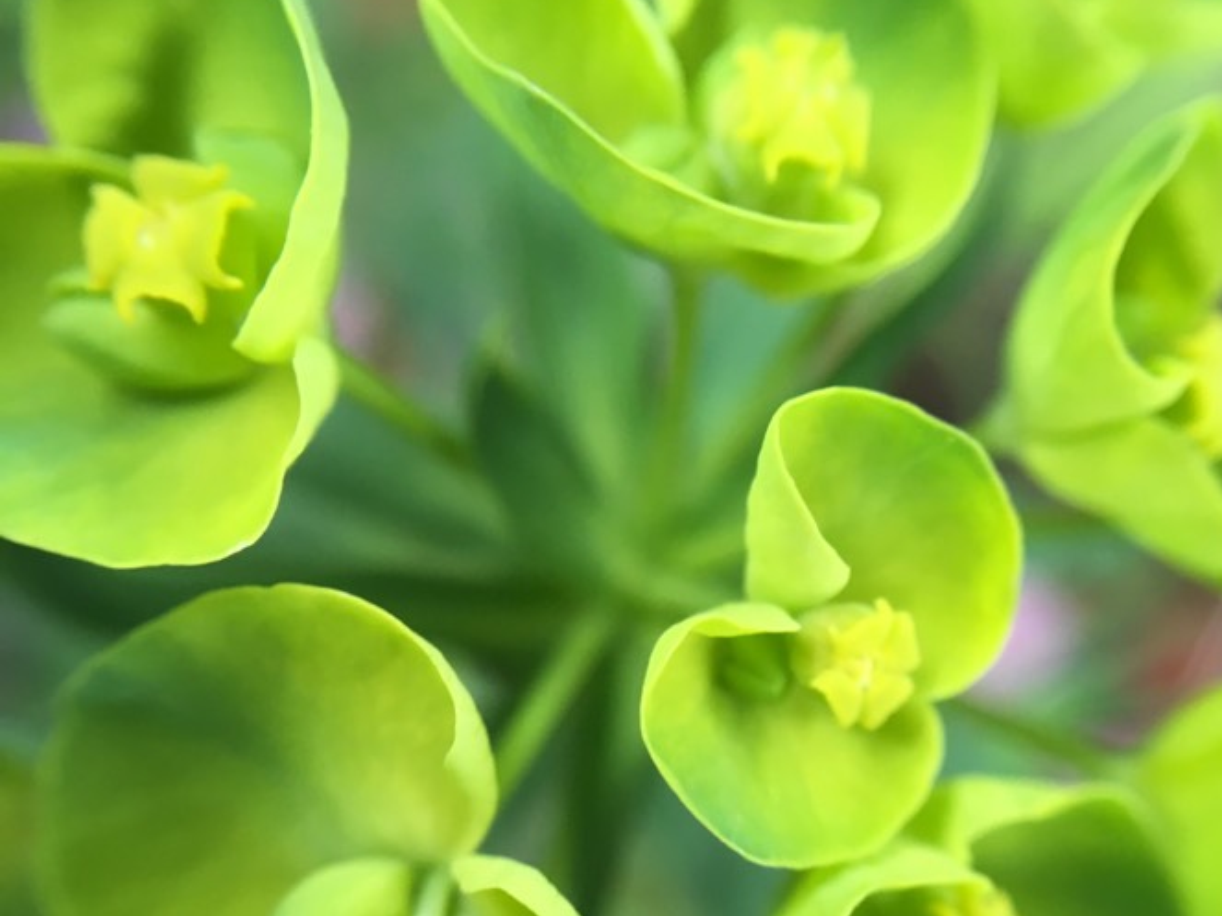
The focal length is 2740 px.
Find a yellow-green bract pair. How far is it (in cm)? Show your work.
Location: (835, 633)
Edge pixels: (743, 854), (928, 419)
Apparent span = √((928 − 743)² + (854 − 419)²) = 473 px
Physical span ≈ 1.5 cm
Depth = focal length × physical span / apparent span = 2740 × 1.5 / 473 = 8.7 cm
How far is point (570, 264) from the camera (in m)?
0.116
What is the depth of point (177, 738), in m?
0.090
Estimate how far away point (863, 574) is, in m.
0.090
